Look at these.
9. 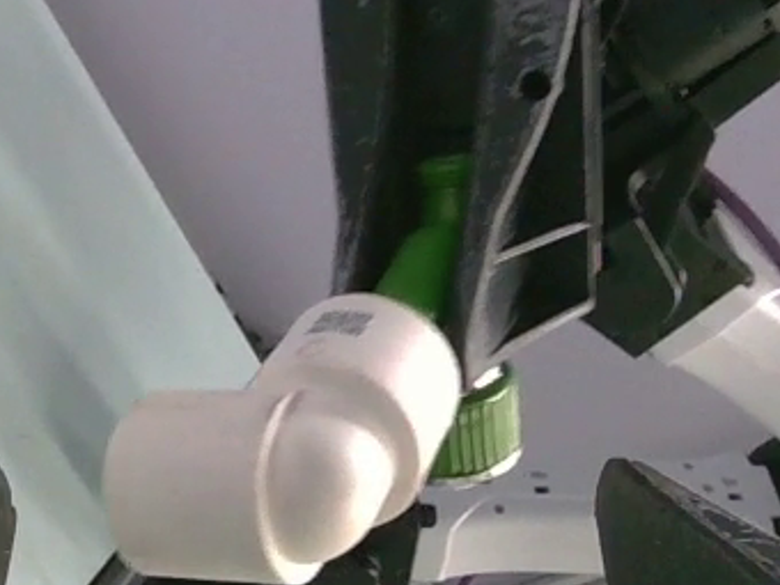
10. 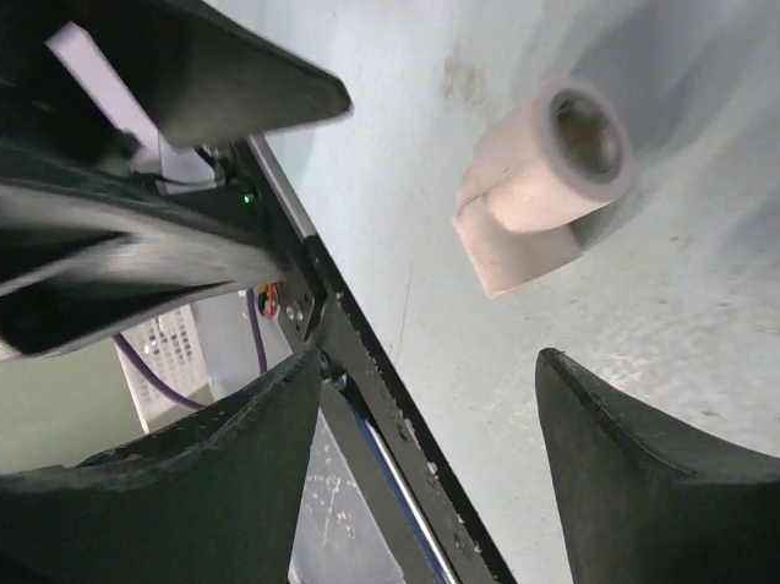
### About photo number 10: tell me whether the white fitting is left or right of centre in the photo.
Right.

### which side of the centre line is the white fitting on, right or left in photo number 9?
Left.

